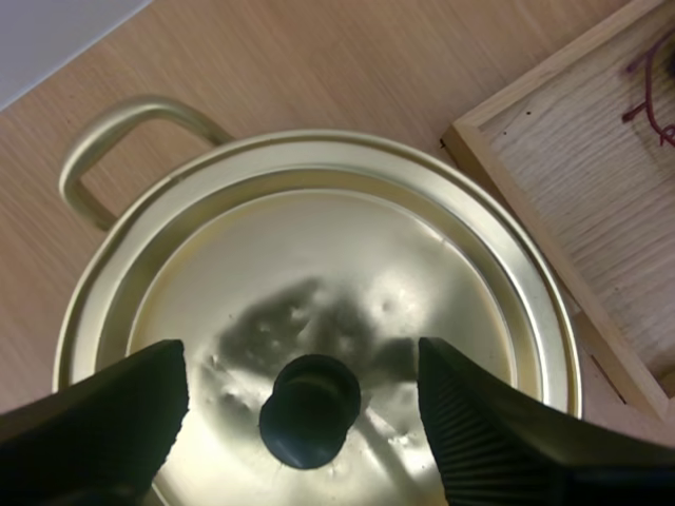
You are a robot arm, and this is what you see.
How far does the black knob at (308, 409) extend at its longest in mm?

33 millimetres.

open gripper how much for the black knob at (308, 409) in mm?

23 millimetres.

